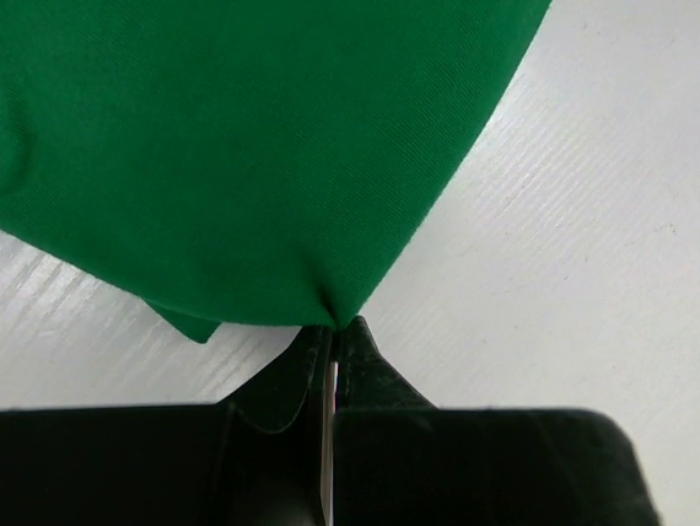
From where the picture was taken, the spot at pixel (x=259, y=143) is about 13.0 centimeters away.
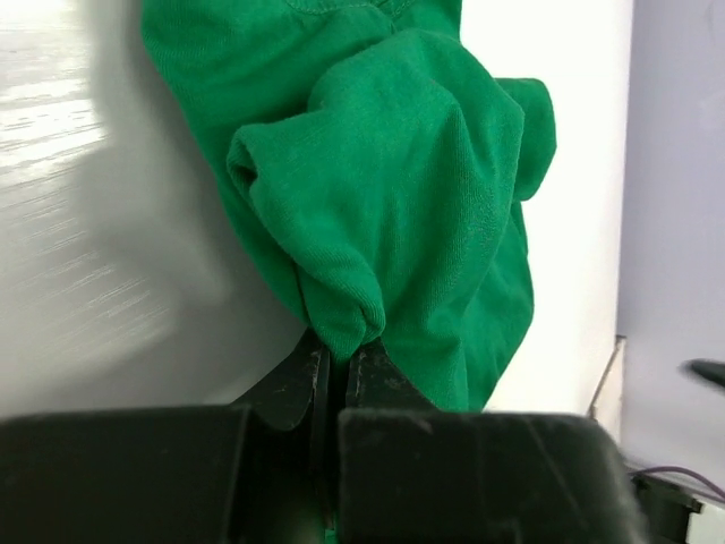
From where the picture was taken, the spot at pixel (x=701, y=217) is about 62.1 centimeters away.
